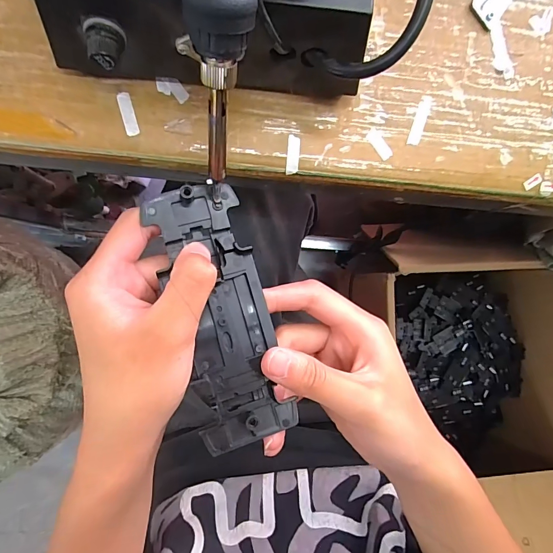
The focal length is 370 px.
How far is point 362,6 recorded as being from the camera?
0.447 feet

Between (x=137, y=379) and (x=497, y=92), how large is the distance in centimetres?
22.9

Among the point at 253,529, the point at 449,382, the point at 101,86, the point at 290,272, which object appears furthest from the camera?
the point at 449,382

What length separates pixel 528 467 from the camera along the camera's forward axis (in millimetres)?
834

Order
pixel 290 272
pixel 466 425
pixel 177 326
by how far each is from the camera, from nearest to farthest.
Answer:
pixel 177 326, pixel 290 272, pixel 466 425

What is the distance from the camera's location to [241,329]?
18.6cm

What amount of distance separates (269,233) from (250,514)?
25.6 centimetres

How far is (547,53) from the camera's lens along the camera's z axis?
0.649 feet

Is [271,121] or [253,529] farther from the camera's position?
[253,529]

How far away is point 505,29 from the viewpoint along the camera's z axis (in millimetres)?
194

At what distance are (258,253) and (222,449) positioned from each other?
24.0 centimetres

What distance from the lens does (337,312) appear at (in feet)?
0.632

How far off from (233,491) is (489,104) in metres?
0.320

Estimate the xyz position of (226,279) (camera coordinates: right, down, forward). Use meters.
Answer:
(-0.025, 0.001, 0.185)

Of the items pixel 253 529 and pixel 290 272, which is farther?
pixel 290 272

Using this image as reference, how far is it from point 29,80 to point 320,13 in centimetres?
13.6

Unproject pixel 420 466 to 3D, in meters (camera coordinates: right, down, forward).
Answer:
(0.072, 0.096, 0.186)

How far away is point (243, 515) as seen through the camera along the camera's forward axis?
285 mm

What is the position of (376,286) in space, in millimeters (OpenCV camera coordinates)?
(170, 16, 631)

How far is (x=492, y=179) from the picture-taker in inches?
7.90

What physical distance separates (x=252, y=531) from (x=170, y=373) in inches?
7.68

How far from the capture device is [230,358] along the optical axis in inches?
7.18

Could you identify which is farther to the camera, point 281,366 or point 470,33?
point 470,33
